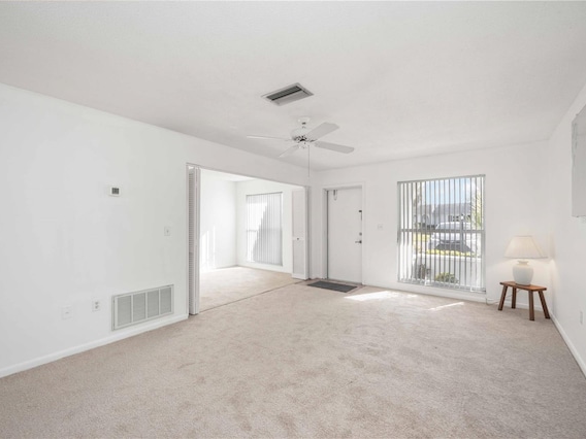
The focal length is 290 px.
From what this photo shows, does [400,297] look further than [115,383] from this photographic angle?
Yes

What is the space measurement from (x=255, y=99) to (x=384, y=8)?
1.42 metres

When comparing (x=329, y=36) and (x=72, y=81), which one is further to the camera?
(x=72, y=81)

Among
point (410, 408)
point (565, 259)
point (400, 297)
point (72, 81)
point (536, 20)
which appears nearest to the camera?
point (536, 20)

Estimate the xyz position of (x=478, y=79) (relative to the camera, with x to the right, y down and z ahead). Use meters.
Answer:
(1.49, -1.12, 2.36)

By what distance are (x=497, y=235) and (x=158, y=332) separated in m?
4.96

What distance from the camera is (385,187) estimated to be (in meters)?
5.51

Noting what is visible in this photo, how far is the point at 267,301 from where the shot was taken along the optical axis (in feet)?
15.3

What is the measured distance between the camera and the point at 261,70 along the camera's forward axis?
7.18 ft

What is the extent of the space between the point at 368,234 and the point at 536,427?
400 centimetres

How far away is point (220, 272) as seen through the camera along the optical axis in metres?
7.30

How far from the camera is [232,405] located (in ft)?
6.62

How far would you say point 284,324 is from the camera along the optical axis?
3611 mm

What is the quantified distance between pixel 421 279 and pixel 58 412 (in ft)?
16.7

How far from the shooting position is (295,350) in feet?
9.41

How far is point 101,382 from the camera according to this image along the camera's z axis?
229 centimetres

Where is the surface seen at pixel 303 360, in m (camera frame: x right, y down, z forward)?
(0.10, 1.30, 2.68)

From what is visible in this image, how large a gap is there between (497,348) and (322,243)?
3.79 metres

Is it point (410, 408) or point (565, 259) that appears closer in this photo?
point (410, 408)

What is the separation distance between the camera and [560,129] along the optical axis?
339cm

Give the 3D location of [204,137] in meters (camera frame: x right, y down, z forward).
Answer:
(-1.21, -1.12, 3.94)

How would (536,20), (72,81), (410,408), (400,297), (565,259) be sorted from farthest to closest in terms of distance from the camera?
(400,297), (565,259), (72,81), (410,408), (536,20)

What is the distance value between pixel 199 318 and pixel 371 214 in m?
3.61
